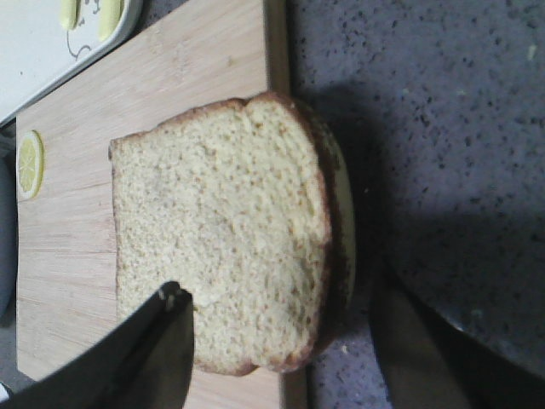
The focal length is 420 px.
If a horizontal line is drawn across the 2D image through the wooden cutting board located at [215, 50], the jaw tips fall below it.
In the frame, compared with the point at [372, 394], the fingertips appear higher.
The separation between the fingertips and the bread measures 6.1 cm.
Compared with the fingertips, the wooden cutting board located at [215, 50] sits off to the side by 3.1 cm left.
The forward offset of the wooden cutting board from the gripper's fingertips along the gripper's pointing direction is 11.9 cm.
